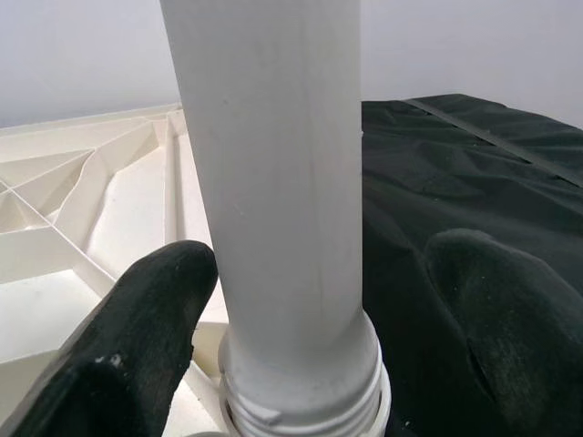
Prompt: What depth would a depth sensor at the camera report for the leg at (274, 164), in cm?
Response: 6.3

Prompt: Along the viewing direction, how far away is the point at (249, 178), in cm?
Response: 6.6

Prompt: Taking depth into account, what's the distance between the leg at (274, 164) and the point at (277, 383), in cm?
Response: 5.2

